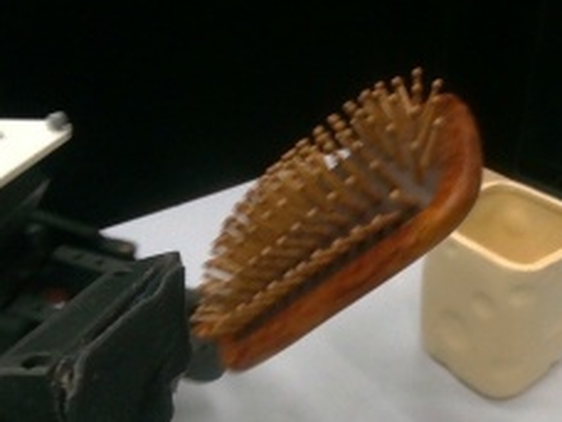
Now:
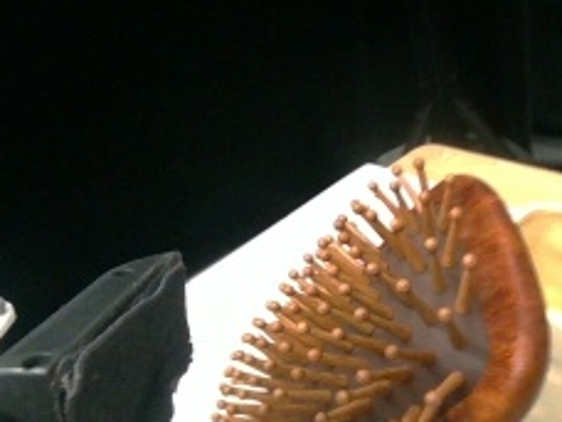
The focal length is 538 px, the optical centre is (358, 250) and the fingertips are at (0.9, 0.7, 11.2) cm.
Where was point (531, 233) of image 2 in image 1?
[489, 205]
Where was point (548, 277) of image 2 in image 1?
[496, 243]
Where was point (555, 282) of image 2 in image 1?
[501, 247]
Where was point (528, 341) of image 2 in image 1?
[465, 181]
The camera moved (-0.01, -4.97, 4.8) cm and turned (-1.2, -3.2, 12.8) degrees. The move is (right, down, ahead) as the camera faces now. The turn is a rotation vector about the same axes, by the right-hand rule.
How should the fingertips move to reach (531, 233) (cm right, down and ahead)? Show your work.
Match in image 1: (489, 205)
Lens distortion: small
With the camera's turn undone = (489, 205) rotated by (1.2, 3.2, -12.8) degrees = (507, 161)
Disparity in y = 161 - 233 = -72 px
Pixels from centre = 161 - 250 = -89 px
Depth = (focal length × move down - pixels from centre × move ahead) / disparity = (538 × (-4.97) - (-89) × 4.8) / (-72) = (-2673.86 - (-427.2)) / (-72) = -2246.66 / (-72) = 31.2 cm
Right of the camera = (x - centre x) × depth / focal length = (531 - 358) × 31.2 / 538 = 10.0 cm
Down from the camera = (y - centre y) × depth / focal length = (233 - 250) × 31.2 / 538 = -1.0 cm
From the fingertips = (right, down, depth) - fingertips = (10.0, -1.0, 31.2) - (0.9, 0.7, 11.2) = (9.1, -1.7, 20.0) cm
Between the fingers? no
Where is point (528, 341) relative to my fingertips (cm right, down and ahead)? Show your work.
Match in image 1: (465, 181)
Lens distortion: small
With the camera's turn undone = (465, 181) rotated by (1.2, 3.2, -12.8) degrees = (477, 143)
Disparity in y = 143 - 341 = -198 px
Pixels from centre = 143 - 250 = -107 px
Depth = (focal length × move down - pixels from centre × move ahead) / disparity = (538 × (-4.97) - (-107) × 4.8) / (-198) = (-2673.86 - (-513.6)) / (-198) = -2160.26 / (-198) = 10.9 cm
Right of the camera = (x - centre x) × depth / focal length = (528 - 358) × 10.9 / 538 = 3.4 cm
Down from the camera = (y - centre y) × depth / focal length = (341 - 250) × 10.9 / 538 = 1.8 cm
From the fingertips = (right, down, depth) - fingertips = (3.4, 1.8, 10.9) - (0.9, 0.7, 11.2) = (2.5, 1.1, -0.3) cm
Between the fingers? maybe
